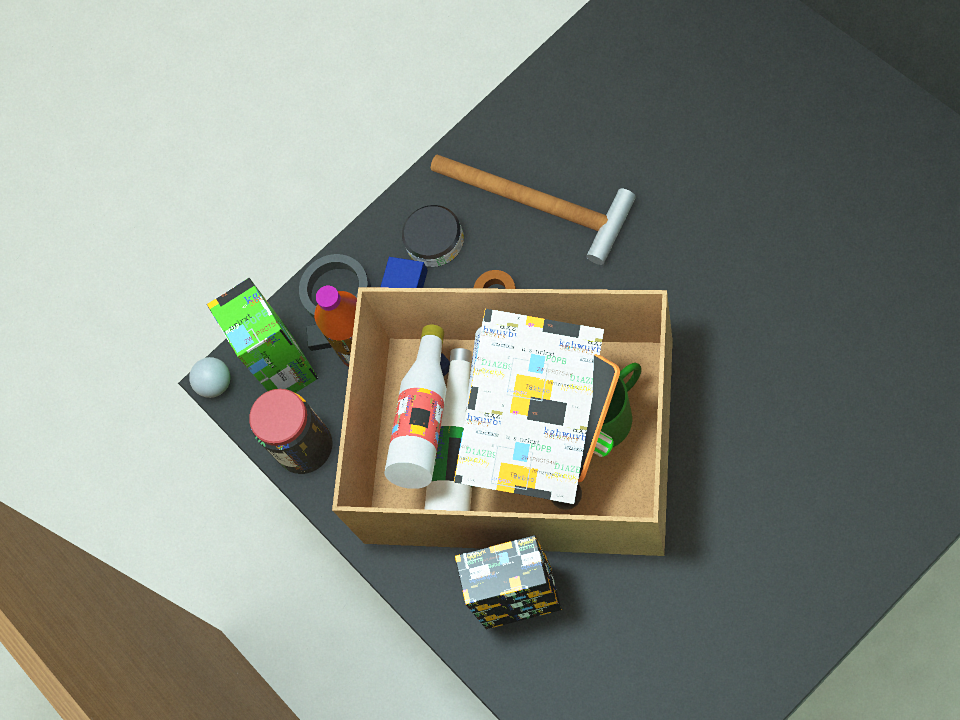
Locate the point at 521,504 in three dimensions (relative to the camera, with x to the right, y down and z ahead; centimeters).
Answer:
(5.5, 19.2, 197.2)

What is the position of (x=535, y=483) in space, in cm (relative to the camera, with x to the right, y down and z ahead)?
(6.9, 15.3, 184.1)

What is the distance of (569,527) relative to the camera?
1819mm

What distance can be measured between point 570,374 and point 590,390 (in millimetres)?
32

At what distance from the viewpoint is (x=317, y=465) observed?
2024mm

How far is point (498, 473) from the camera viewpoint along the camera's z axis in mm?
1843

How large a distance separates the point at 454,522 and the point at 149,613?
0.70 metres

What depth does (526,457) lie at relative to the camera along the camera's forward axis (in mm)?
1844

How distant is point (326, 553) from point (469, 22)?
4.000 ft

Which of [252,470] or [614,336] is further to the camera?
[252,470]

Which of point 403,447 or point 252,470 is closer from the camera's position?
point 403,447

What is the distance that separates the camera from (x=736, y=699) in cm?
184.1

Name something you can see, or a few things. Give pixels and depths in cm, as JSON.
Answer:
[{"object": "block", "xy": [316, 338], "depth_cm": 209.1}, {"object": "can", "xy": [433, 235], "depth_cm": 210.0}]

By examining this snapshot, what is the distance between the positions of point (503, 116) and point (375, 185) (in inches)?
39.97

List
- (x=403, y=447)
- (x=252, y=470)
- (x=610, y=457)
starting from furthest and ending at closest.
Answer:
(x=252, y=470)
(x=610, y=457)
(x=403, y=447)

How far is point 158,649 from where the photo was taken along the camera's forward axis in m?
2.12

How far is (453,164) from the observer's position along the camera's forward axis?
214.7cm

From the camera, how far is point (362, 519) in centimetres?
186.6
